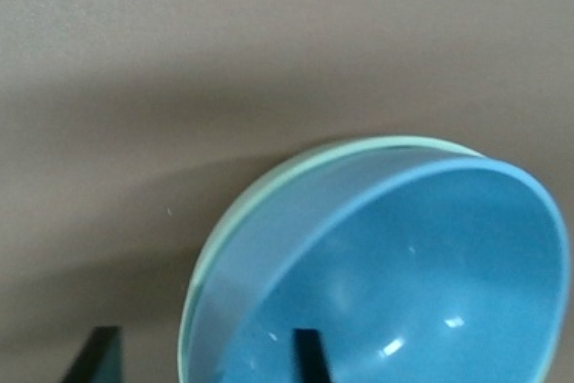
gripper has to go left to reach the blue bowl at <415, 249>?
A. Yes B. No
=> B
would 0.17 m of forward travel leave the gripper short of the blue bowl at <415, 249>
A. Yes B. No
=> B
